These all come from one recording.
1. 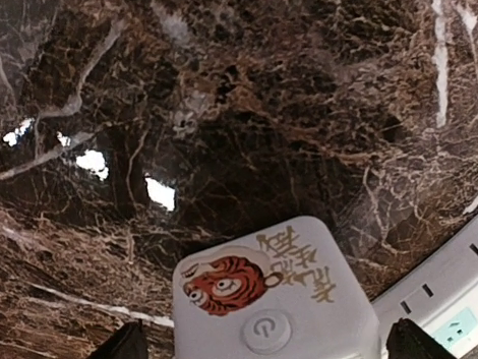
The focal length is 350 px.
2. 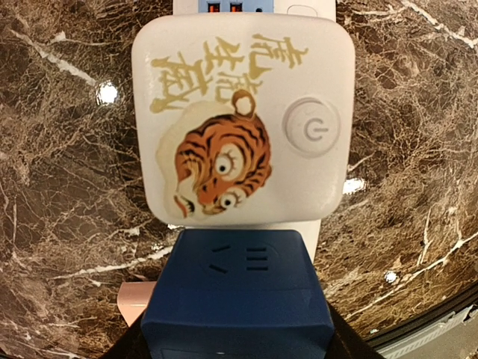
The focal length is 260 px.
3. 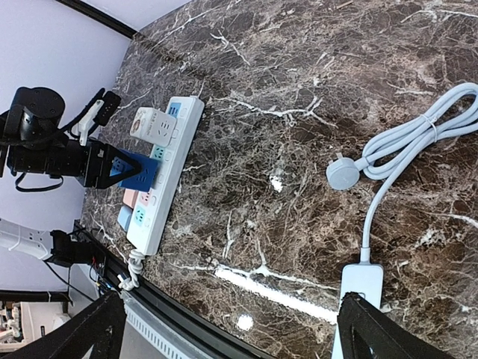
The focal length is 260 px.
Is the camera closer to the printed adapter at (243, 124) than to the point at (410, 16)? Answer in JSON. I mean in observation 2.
{"result": true}

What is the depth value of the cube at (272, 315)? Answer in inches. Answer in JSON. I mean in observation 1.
{"result_in": 3.5}

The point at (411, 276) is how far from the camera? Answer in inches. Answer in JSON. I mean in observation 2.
{"result_in": 8.6}

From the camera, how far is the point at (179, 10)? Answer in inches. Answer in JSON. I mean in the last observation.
{"result_in": 24.5}

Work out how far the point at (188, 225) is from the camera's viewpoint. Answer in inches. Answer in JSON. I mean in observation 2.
{"result_in": 2.7}

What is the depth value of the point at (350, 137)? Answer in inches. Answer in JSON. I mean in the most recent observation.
{"result_in": 11.2}

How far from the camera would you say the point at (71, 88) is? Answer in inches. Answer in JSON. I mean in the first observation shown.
{"result_in": 3.6}

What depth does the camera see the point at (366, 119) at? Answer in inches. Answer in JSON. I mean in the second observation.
{"result_in": 6.0}

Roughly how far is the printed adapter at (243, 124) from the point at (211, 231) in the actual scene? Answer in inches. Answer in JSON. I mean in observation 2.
{"result_in": 2.6}

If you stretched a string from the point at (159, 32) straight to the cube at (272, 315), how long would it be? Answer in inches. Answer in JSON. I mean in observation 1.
{"result_in": 3.2}

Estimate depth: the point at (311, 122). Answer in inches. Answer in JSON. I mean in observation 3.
{"result_in": 12.6}

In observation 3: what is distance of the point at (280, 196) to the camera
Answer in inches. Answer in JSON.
{"result_in": 13.0}

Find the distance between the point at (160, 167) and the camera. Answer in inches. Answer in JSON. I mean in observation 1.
{"result_in": 4.2}

